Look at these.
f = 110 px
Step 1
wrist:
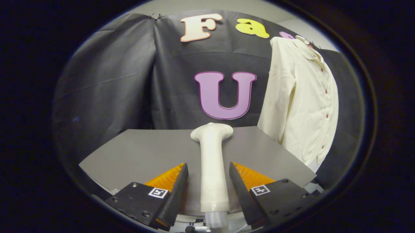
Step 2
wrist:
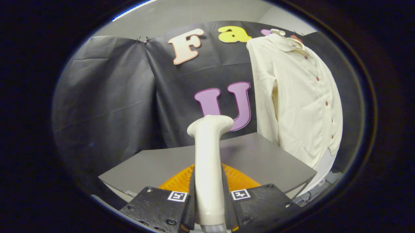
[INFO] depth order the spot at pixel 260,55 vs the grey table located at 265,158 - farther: the spot at pixel 260,55
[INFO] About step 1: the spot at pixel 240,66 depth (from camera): 44.9cm
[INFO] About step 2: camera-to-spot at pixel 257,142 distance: 27.4cm
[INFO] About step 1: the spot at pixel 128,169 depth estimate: 13.7cm
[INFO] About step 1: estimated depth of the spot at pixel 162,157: 19.6cm
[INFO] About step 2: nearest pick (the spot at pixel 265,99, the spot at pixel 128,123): the spot at pixel 265,99
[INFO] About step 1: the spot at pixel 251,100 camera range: 50.2cm
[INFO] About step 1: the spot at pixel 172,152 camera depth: 21.9cm
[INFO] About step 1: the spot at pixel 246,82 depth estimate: 45.7cm
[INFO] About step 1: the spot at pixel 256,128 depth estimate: 34.0cm
